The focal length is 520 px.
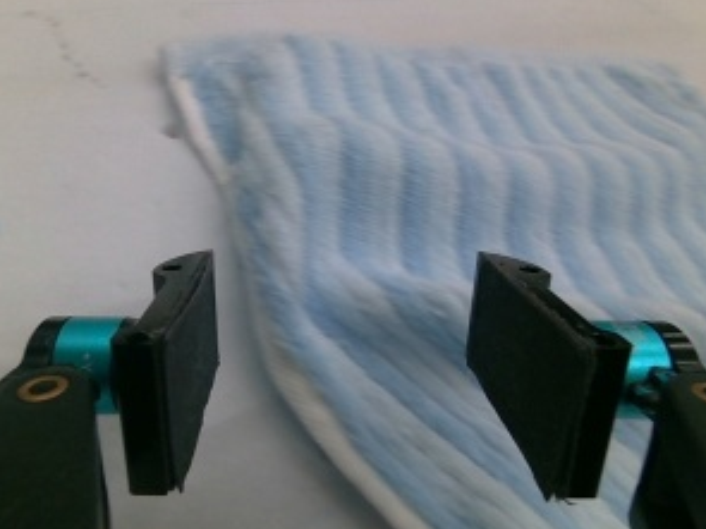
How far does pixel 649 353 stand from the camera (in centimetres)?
8.1

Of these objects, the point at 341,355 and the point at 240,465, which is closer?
the point at 240,465

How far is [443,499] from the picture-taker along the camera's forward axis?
0.389 feet

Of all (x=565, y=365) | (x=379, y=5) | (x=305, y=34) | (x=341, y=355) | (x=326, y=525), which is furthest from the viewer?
(x=379, y=5)

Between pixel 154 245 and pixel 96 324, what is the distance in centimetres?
6.0

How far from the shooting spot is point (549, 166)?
0.657 ft

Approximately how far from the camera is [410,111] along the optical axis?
197 mm

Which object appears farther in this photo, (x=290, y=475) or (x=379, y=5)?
(x=379, y=5)

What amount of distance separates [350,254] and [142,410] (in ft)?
0.28

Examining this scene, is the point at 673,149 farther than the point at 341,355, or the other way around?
the point at 673,149

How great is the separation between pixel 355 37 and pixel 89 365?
0.619 ft

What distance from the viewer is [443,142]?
0.609 ft

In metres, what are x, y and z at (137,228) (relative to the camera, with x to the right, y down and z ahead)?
(-0.057, -0.009, 0.132)

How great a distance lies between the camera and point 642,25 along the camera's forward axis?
321 mm

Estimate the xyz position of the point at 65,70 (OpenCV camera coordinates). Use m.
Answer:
(-0.091, -0.062, 0.156)

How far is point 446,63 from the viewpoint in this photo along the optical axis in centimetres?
22.7

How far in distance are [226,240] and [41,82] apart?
0.08 meters

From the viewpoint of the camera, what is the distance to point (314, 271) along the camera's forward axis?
139 mm

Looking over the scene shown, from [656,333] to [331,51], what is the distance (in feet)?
0.52

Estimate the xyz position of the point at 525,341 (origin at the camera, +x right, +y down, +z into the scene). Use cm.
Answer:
(2.7, 1.2, 8.7)

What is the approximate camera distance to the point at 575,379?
0.07m

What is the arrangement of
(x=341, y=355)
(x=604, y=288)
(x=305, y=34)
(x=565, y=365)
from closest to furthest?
(x=565, y=365), (x=341, y=355), (x=604, y=288), (x=305, y=34)
